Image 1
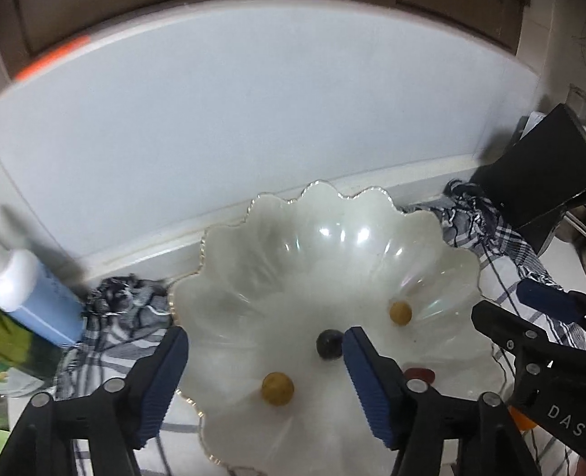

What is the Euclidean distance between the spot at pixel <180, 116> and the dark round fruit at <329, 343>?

~215 millimetres

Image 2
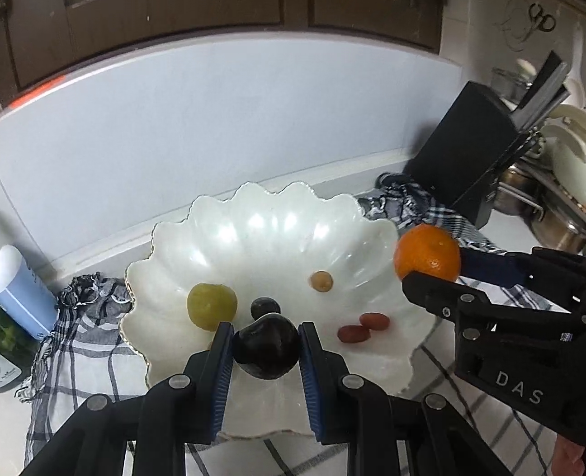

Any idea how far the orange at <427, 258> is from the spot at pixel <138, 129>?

~272 millimetres

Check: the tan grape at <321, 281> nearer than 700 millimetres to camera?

yes

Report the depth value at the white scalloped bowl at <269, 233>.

~336 millimetres

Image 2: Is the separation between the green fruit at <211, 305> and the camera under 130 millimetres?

no

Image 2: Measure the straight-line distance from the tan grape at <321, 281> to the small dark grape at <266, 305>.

~67 millimetres

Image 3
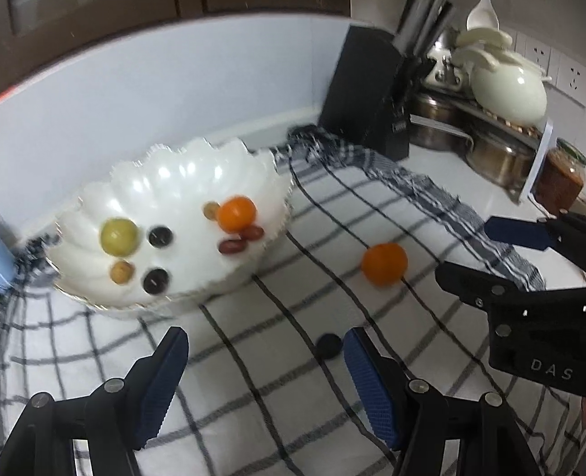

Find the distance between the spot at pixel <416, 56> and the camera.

~296 millimetres

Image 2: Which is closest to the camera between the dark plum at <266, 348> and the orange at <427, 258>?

the dark plum

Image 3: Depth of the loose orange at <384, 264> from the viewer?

~249 millimetres

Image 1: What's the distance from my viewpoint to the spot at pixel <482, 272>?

~304 millimetres

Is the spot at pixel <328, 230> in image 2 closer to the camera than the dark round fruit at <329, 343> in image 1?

no

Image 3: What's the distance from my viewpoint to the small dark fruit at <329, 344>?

~212 millimetres

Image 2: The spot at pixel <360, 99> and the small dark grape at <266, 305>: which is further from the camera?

the spot at pixel <360, 99>

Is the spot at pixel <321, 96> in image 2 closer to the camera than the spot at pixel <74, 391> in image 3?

no

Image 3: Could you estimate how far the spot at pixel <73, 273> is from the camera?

~221 millimetres

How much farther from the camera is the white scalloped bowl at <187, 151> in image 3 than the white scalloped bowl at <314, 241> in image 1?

81 millimetres

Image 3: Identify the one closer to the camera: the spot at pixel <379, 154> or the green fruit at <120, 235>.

the green fruit at <120, 235>

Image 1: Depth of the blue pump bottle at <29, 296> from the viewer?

~144 millimetres

